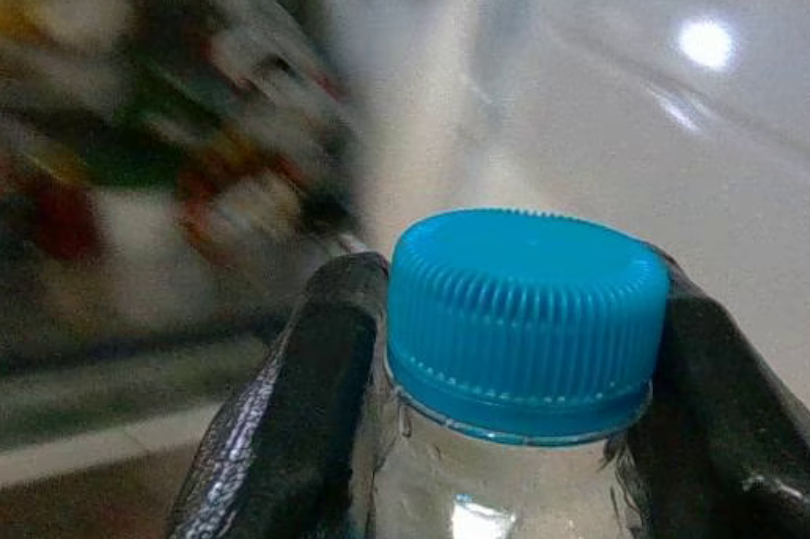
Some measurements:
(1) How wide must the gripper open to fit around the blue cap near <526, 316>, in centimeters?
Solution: 2.9 cm.
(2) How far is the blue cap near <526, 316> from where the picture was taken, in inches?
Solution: 2.3 in.
